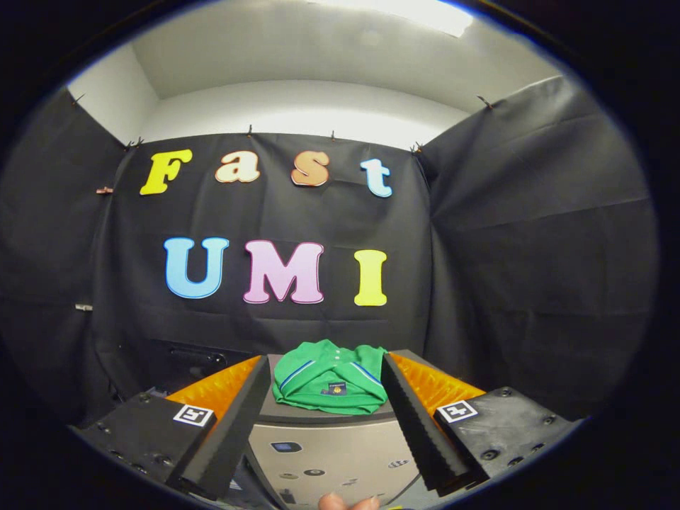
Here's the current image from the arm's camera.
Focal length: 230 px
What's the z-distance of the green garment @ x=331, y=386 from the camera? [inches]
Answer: 12.5 in
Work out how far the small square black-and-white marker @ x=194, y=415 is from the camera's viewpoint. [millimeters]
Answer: 50 mm
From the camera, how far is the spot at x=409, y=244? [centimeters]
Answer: 112.8 cm
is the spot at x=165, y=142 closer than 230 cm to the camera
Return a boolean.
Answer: true
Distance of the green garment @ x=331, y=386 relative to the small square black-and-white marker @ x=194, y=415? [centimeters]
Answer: 32.2 cm
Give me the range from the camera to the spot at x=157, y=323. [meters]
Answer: 0.747 m
